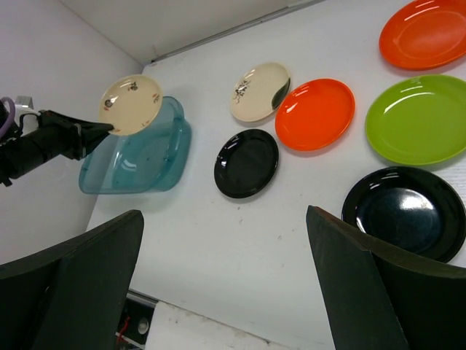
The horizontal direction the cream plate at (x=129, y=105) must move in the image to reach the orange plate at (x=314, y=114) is right.
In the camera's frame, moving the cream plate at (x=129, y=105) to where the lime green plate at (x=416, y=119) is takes 50.4 cm to the right, 6.9 cm down and 19.3 cm back.
